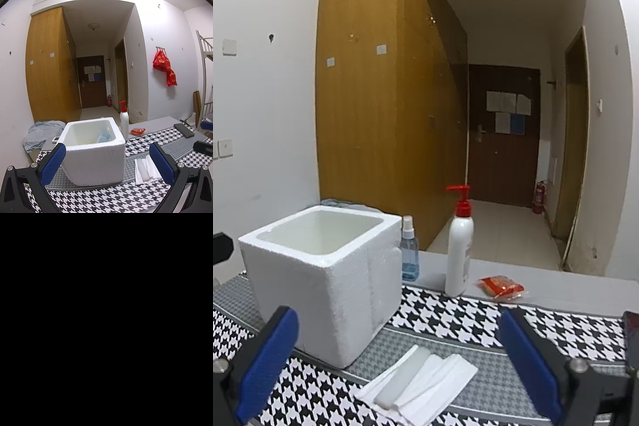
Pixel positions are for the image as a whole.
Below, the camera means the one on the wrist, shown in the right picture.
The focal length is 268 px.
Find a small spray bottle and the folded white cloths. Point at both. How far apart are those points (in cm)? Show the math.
Small spray bottle: pixel (409, 251), depth ≈ 51.9 cm
Folded white cloths: pixel (419, 384), depth ≈ 28.8 cm
Gap across the image ≈ 15.0 cm
Depth gap = 51.9 − 28.8 = 23.1 cm
Distance = √(gap across the image² + depth gap²) = √(15.0² + 23.1²) = 27.5 cm
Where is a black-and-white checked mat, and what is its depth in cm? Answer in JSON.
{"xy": [572, 332], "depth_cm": 35.7}
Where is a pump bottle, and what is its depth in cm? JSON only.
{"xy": [460, 253], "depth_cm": 44.2}
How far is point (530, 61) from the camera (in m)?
2.84
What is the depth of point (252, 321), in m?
0.40
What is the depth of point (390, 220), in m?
0.39
